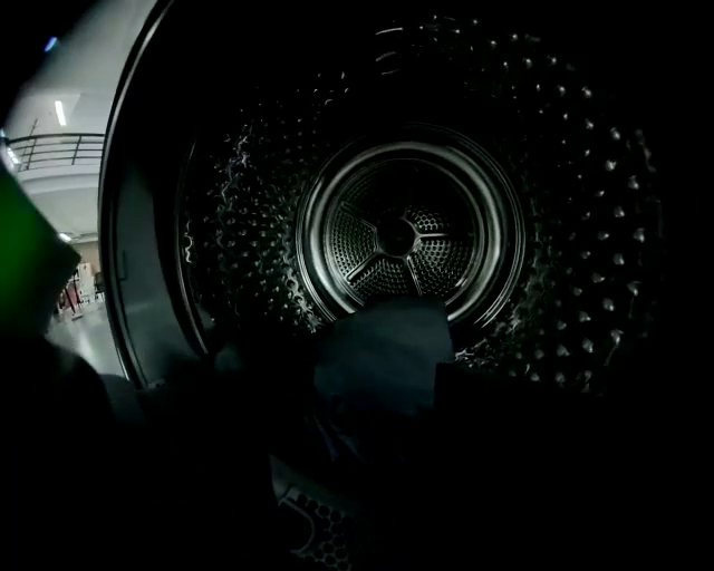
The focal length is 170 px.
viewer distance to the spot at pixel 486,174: 27.2cm
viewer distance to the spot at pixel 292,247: 47.3cm
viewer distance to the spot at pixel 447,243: 36.3cm
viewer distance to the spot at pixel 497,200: 27.8cm
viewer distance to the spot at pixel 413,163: 34.6cm
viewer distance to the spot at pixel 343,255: 47.7cm
